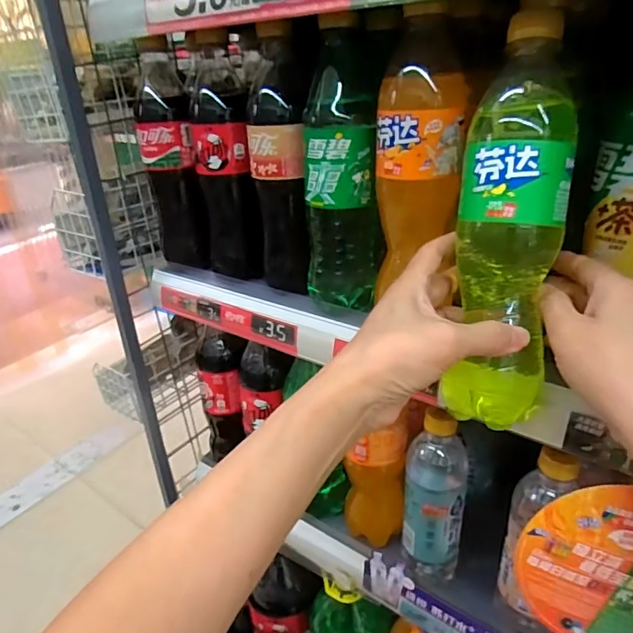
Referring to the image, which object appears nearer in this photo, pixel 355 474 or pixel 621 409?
pixel 621 409

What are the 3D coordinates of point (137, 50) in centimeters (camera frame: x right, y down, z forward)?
(-17.8, -26.4, 49.5)

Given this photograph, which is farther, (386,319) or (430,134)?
(430,134)

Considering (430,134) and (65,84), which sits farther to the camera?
(65,84)

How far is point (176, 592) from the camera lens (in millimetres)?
219

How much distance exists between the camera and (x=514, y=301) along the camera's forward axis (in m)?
0.310

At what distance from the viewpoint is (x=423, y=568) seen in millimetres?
575

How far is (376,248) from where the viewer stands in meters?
0.447

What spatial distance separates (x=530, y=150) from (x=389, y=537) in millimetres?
458

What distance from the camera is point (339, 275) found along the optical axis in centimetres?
44.6

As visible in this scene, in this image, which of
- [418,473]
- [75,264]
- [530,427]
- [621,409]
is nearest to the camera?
[621,409]

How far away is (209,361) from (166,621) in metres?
0.434

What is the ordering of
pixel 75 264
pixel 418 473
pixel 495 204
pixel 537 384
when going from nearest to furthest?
1. pixel 495 204
2. pixel 537 384
3. pixel 418 473
4. pixel 75 264

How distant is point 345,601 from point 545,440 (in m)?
0.374

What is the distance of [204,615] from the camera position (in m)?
0.229

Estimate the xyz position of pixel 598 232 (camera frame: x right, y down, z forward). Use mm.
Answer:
(202, -60, 358)

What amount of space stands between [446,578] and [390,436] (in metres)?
0.173

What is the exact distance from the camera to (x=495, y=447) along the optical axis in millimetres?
575

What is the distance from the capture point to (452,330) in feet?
0.884

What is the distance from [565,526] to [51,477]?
4.596 feet

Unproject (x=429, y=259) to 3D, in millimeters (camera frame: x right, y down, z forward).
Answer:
(72, -36, 320)

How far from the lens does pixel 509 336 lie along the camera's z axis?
28.8 centimetres

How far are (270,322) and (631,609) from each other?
0.341 m
